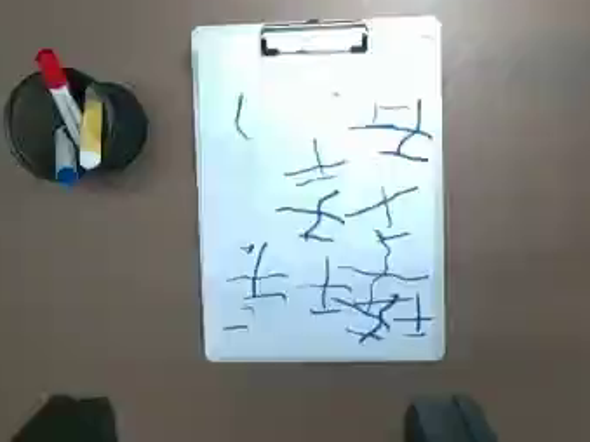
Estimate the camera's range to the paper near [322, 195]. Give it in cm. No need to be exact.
61 cm.
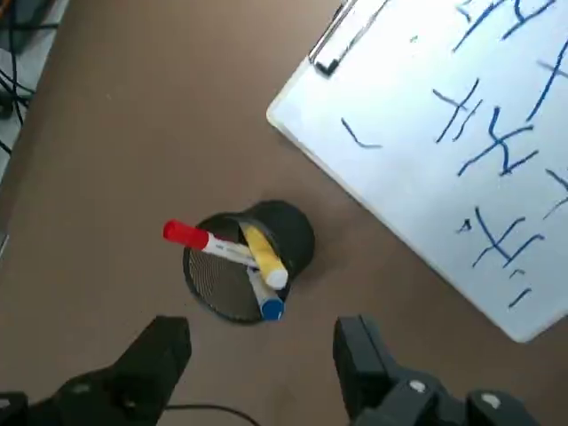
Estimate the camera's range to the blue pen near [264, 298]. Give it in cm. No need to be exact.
23 cm.
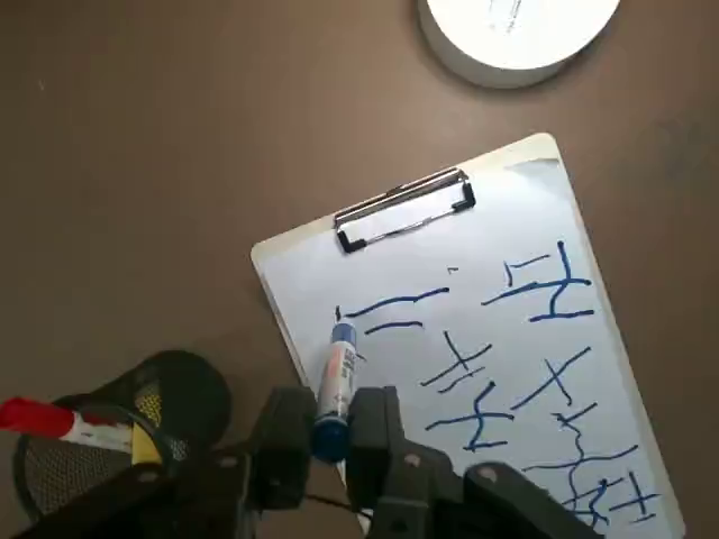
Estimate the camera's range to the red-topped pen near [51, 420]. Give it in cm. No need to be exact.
21 cm.
